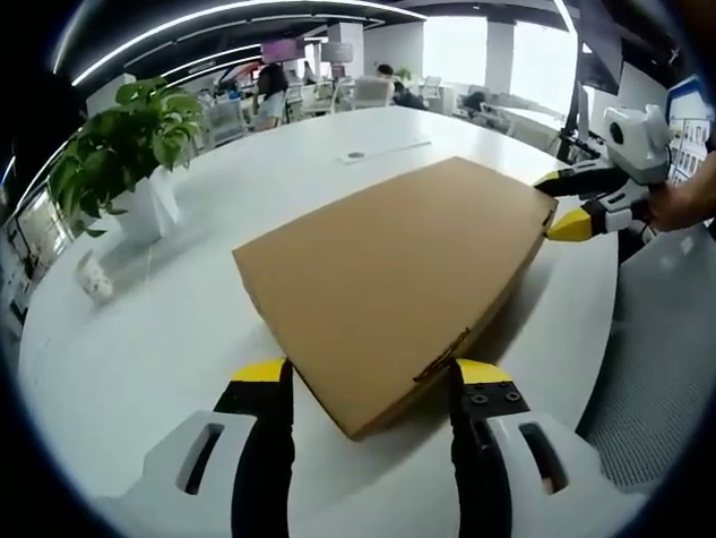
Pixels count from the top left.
Question: How far into the scene is point (252, 153), counting from the camera? No need to be exact.
Answer: Somewhere near 24 inches.

Question: point (460, 216) vs point (571, 284), which is further away
Answer: I'd go with point (571, 284).

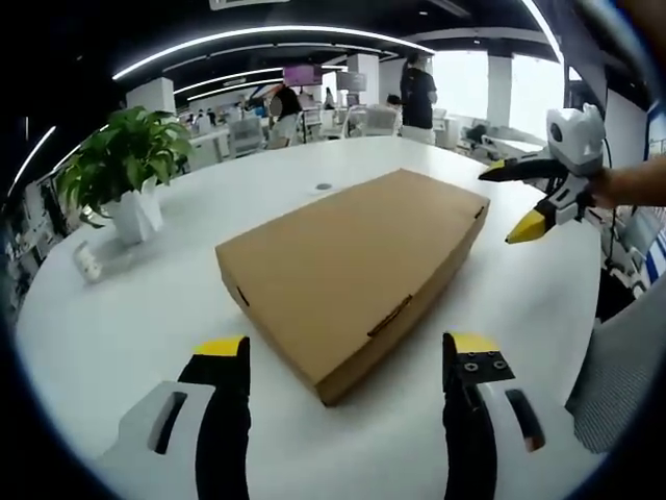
Question: How far into the scene is point (458, 339), counting from the camera? No need to be exact.
Answer: Somewhere near 4 inches.

Question: point (323, 111) vs point (202, 276), which is further away
Answer: I'd go with point (323, 111).

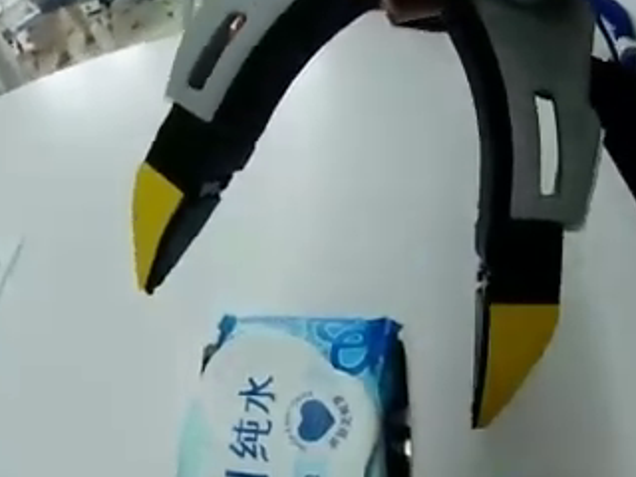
Question: How far into the scene is point (2, 213), counting from the camera? No need to be exact.
Answer: Somewhere near 15 inches.

Question: point (392, 203) vs point (150, 334), which is further away
Answer: I'd go with point (392, 203).

